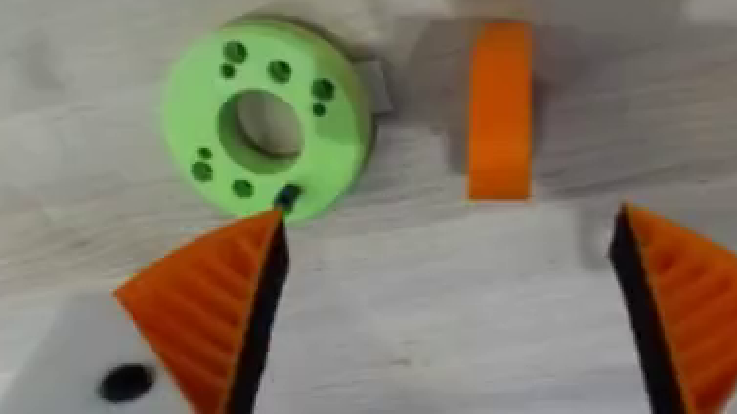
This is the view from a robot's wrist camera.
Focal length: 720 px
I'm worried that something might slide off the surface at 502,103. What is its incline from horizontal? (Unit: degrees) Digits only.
50
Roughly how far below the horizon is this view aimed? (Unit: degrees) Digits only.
62
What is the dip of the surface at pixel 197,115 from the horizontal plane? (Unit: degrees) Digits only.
4
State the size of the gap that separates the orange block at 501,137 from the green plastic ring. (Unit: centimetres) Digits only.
5
